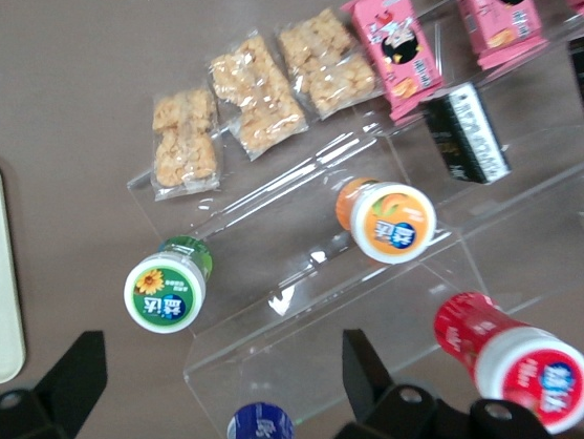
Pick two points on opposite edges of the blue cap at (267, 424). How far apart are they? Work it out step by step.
True size ≈ 4.8 cm
Edges: (229, 424), (293, 424)
Size in the image = 293 - 229 = 64 px
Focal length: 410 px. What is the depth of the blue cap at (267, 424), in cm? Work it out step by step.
Depth = focal length × true size / size in the image = 410 × 4.8 / 64 = 30.8 cm
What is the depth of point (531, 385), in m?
0.219
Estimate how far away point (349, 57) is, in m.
0.387
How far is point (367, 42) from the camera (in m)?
0.369
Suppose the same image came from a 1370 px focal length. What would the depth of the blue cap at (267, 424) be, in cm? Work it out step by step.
Depth = focal length × true size / size in the image = 1370 × 4.8 / 64 = 102.8 cm
